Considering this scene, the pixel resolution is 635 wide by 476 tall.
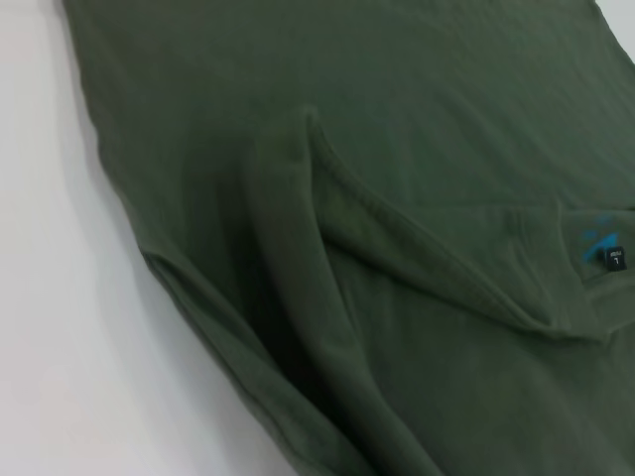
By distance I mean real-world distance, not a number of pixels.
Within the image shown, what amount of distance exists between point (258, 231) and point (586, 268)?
0.664 ft

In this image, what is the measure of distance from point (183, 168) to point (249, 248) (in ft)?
0.152

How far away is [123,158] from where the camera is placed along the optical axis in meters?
0.250

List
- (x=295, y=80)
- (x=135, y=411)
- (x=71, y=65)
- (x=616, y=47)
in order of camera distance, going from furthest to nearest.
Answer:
(x=616, y=47), (x=295, y=80), (x=71, y=65), (x=135, y=411)

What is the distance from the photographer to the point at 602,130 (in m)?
0.454

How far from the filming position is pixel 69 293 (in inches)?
8.17

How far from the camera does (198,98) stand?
289 mm

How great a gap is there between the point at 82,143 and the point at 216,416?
123mm

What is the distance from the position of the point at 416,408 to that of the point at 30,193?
0.562ft

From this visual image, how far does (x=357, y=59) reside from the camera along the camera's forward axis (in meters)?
0.366

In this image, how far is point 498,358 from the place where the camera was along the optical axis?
0.281 metres

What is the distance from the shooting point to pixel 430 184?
0.330m

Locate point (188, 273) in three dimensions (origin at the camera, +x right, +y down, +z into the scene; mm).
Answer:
(-47, 12, 230)

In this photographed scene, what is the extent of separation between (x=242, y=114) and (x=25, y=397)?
16.4 cm

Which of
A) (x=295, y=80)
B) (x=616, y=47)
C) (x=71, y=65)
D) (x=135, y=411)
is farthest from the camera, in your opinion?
(x=616, y=47)

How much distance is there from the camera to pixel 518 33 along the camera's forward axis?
1.591ft

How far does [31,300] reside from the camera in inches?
7.97

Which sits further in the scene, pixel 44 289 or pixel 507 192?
pixel 507 192

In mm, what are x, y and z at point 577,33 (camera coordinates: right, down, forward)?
(235, -184, 538)

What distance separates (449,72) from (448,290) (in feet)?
0.595

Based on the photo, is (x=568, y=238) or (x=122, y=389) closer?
(x=122, y=389)

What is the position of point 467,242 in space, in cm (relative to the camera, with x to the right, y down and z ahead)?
(8.1, 0.0, 31.4)

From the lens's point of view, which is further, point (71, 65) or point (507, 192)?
point (507, 192)
